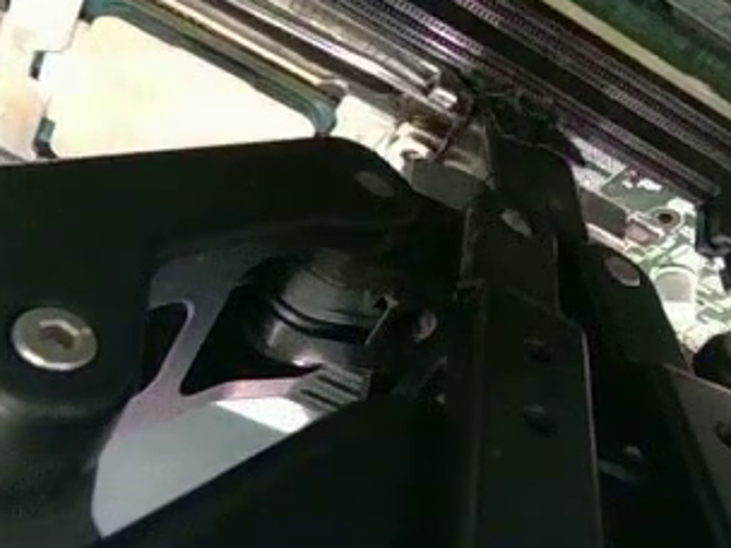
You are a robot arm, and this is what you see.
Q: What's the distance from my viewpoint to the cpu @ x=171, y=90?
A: about 15.4 cm
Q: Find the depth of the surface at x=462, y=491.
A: about 7.2 cm
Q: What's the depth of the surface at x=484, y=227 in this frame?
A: about 11.4 cm
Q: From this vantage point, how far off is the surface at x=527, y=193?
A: about 12.6 cm
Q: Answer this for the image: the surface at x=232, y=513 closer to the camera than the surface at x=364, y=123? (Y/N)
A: Y
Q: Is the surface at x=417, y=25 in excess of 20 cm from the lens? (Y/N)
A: N
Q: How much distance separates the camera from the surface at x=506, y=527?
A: about 6.9 cm
